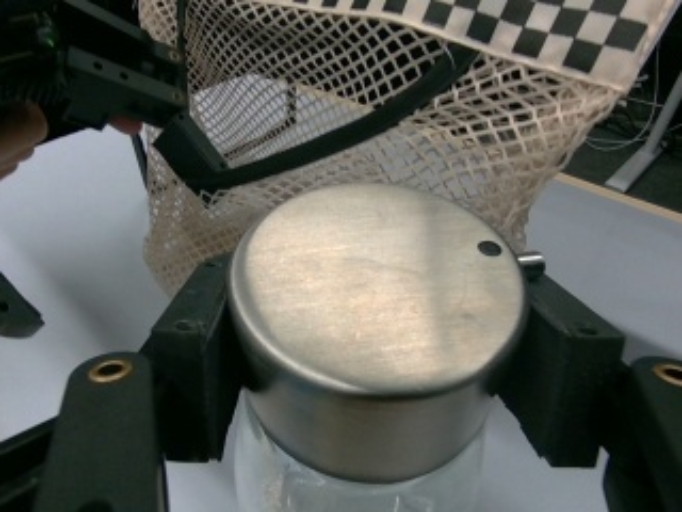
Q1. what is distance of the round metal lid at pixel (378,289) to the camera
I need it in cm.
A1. Roughly 7.2 centimetres.

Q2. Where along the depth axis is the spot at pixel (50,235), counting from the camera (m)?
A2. Looks like 0.378 metres.

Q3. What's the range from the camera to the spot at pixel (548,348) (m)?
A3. About 0.072 metres.

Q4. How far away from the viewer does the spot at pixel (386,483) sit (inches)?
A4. Looks like 3.0 inches.

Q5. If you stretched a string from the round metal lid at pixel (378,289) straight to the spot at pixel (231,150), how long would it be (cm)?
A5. Best guess: 22.9 centimetres.

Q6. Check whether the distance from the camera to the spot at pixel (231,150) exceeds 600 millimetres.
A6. nope

